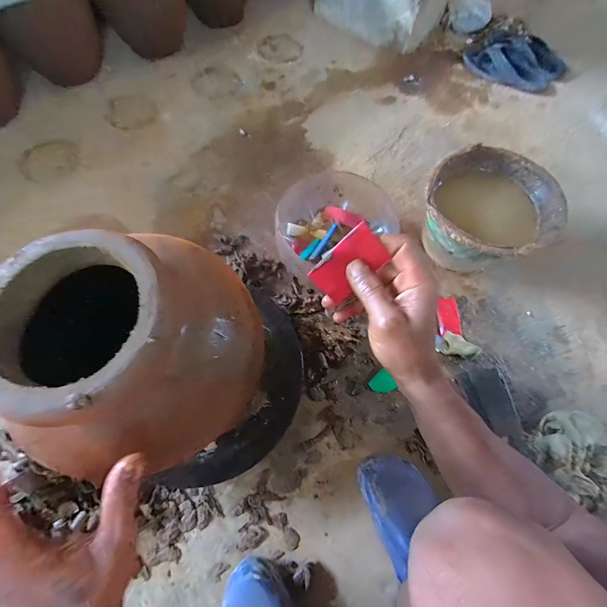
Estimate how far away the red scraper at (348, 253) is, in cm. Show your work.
Edges: (321, 291), (379, 237)
Actual size ~ 7.5 cm
Size in pixels = sqrt((379 - 321)**2 + (291 - 237)**2) = 79 px
Focal length ~ 310 px
Depth = focal length * actual size / size in pixels = 310 * 7.5 / 79 = 29.4 cm
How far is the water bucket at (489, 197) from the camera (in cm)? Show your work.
Edges: (425, 207), (567, 207)
Actual size ~ 30.3 cm
Size in pixels = 567 - 425 = 142 px
Depth = focal length * actual size / size in pixels = 310 * 30.3 / 142 = 66.1 cm
